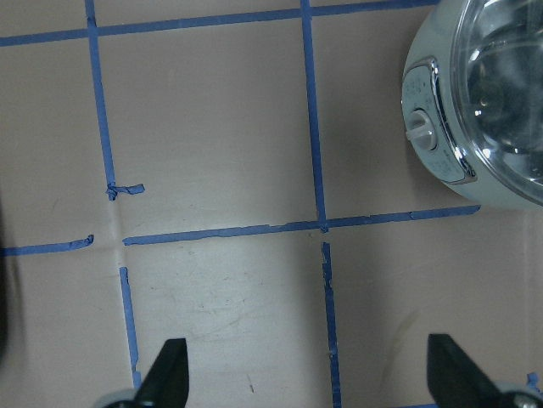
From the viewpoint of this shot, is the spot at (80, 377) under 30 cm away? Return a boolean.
False
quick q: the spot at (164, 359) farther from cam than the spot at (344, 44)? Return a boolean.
False
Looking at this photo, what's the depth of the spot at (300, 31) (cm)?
Roughly 43.6 cm.
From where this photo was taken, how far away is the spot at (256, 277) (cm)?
That's 46.3 cm.
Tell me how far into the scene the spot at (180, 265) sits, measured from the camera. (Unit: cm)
Around 46.1 cm.
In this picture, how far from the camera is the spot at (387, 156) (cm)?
Somewhere near 45.0 cm.
